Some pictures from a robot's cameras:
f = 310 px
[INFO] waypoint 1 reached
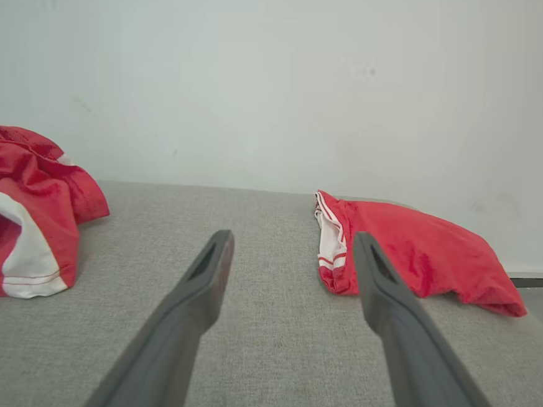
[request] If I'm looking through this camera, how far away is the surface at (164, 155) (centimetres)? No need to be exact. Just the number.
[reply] 63
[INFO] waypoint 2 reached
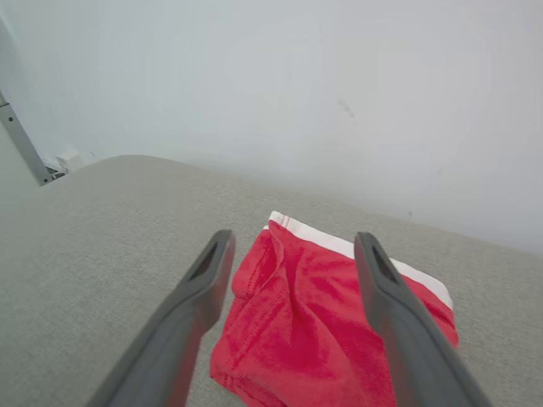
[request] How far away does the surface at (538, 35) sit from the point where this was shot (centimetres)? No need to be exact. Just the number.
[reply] 30
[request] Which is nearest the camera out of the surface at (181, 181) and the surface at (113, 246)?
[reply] surface at (113, 246)
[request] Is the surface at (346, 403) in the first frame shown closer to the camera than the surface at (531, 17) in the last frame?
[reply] Yes.
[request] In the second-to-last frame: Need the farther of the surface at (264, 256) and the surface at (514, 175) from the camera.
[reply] surface at (514, 175)
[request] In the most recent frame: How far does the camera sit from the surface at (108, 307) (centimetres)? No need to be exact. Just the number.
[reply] 28
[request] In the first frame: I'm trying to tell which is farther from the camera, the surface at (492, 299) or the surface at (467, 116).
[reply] surface at (467, 116)
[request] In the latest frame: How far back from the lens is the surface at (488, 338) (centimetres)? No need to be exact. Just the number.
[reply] 22
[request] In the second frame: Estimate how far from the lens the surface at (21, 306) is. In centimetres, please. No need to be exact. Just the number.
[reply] 30
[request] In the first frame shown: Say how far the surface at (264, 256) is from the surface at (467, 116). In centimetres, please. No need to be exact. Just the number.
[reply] 57
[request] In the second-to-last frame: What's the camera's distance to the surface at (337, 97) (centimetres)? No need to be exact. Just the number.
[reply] 59
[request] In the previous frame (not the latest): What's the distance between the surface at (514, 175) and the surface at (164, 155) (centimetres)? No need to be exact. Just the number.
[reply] 80
